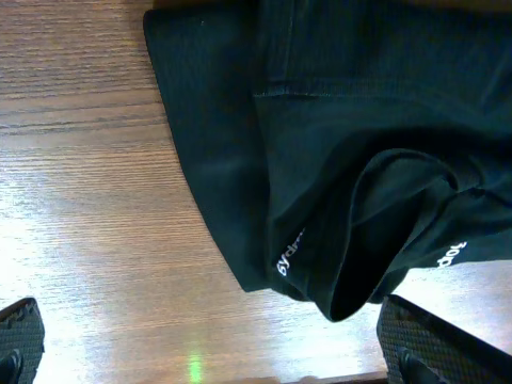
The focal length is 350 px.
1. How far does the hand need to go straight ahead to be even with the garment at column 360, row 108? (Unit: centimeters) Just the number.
11.2
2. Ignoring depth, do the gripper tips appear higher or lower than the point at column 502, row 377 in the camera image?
Higher
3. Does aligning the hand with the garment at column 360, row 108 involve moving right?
Yes
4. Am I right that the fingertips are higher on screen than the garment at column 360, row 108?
No
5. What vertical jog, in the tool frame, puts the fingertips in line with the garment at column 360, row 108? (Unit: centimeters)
3.2 up
